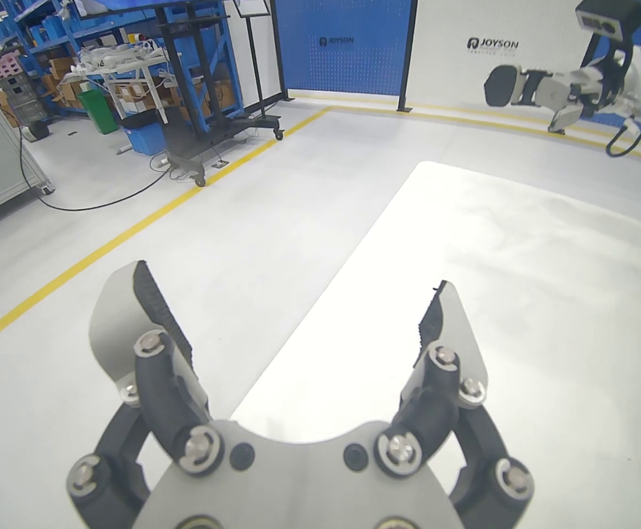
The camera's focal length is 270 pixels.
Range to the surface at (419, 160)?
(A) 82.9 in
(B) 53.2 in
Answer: (A)
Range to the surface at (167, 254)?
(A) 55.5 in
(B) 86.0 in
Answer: (A)
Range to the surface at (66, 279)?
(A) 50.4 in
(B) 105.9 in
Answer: (A)
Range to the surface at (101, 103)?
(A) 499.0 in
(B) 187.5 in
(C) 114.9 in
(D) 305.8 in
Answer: (C)
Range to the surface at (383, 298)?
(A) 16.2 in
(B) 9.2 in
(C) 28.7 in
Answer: (A)
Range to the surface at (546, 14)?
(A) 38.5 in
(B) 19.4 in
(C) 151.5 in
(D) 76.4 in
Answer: (D)
